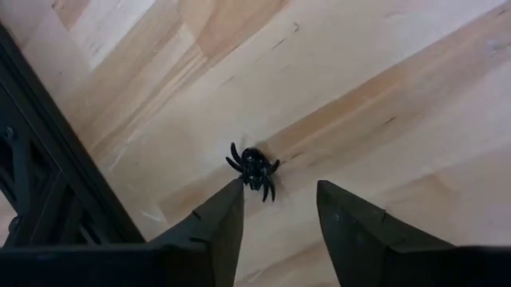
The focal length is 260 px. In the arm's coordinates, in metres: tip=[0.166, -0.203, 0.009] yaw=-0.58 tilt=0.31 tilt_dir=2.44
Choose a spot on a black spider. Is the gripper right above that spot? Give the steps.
Black spider: pixel (252, 164)
Where the gripper would land: (291, 172)
Gap right in the image ~ -0.020 m
Gap up in the image ~ 0.003 m
Image right, in the arm's axes = (cos(yaw), sin(yaw)) = (cos(-0.58), sin(-0.58)) = (0.836, -0.548)
Image up, in the arm's axes = (-sin(yaw), cos(yaw)) = (0.548, 0.836)
Move = gap right * image right + gap up * image up = -0.020 * (0.836, -0.548) + 0.003 * (0.548, 0.836) = (-0.015, 0.013) m
Target = tip + move = (0.166, -0.203) + (-0.015, 0.013) = (0.151, -0.190) m
Distance to move = sqrt((-0.015)**2 + 0.013**2) = 0.01985 m
Lined up (within 0.02 m)? 0.01985 < 0.02, so yes
